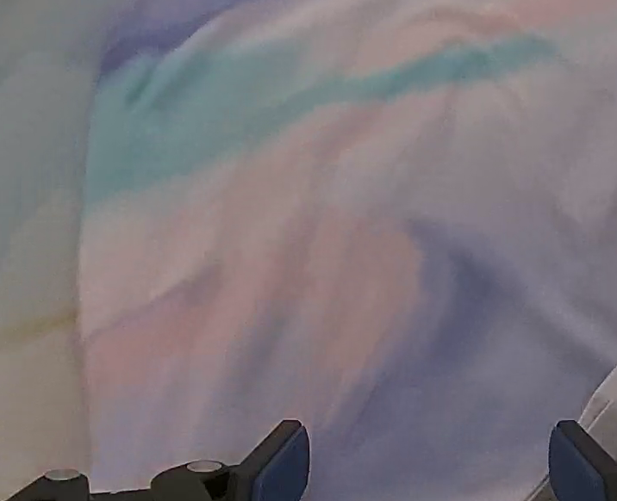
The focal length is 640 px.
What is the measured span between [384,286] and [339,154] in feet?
0.163

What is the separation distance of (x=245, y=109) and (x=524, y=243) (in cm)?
10.3

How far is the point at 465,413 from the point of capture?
16.6 cm

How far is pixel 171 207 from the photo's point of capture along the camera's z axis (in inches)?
7.68

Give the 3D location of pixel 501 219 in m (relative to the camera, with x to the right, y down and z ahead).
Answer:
(0.062, -0.010, 0.202)

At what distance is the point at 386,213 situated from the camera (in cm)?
19.8

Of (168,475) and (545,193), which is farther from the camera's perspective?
(545,193)

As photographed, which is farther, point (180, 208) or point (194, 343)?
point (180, 208)

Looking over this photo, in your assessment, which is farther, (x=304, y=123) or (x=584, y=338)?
(x=304, y=123)

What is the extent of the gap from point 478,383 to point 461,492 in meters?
0.031

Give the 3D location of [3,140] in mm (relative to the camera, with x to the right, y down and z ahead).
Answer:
(-106, -38, 203)

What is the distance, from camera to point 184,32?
23.5 centimetres

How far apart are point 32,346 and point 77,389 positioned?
19 millimetres

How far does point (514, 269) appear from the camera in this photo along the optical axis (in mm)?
192

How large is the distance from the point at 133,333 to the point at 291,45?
0.406 feet

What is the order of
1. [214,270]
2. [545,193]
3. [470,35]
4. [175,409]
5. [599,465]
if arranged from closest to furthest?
[599,465] → [175,409] → [214,270] → [545,193] → [470,35]

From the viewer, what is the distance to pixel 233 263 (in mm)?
184

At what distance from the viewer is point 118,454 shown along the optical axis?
6.01 inches

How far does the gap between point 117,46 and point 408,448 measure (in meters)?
0.175

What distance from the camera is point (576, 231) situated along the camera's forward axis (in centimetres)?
20.4

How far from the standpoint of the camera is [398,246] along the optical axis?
0.191 m

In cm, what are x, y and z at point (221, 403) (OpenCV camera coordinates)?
(-2.3, 3.8, 16.2)

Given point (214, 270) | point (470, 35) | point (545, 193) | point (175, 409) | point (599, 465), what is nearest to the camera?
point (599, 465)
